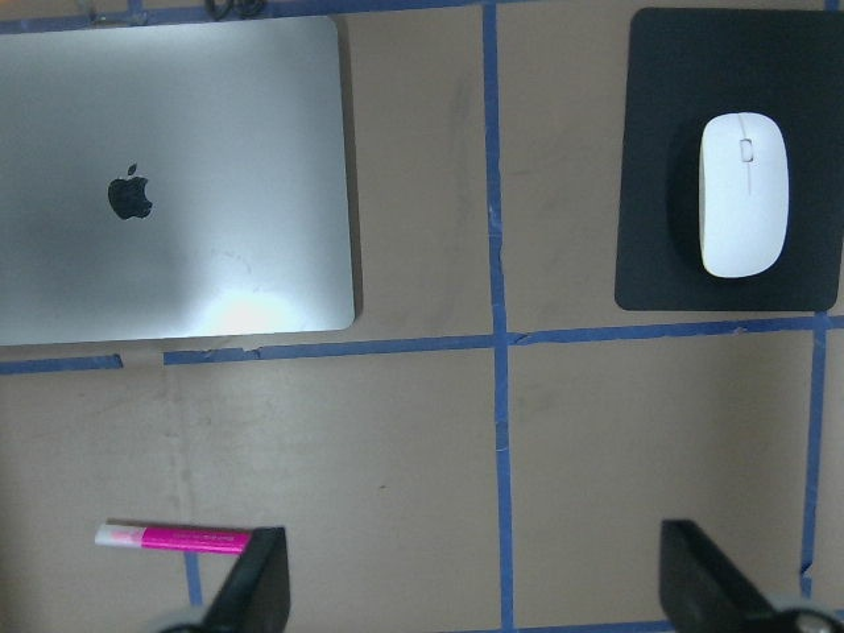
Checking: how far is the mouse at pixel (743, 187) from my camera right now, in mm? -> 413 mm.
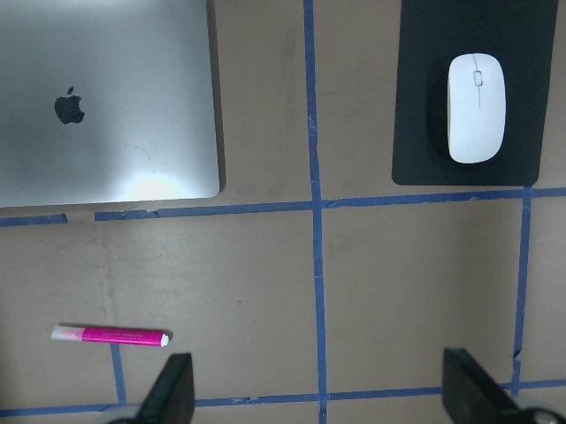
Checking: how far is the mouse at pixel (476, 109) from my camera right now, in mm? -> 420 mm.
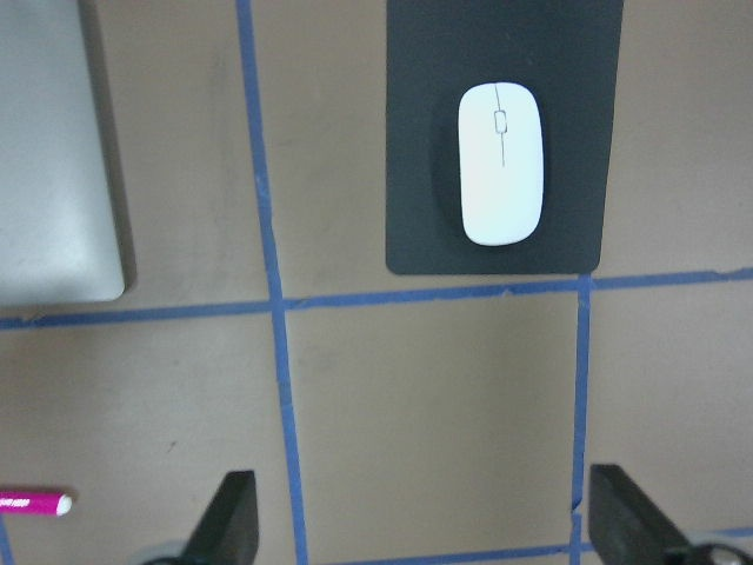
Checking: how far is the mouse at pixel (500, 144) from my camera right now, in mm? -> 371 mm.
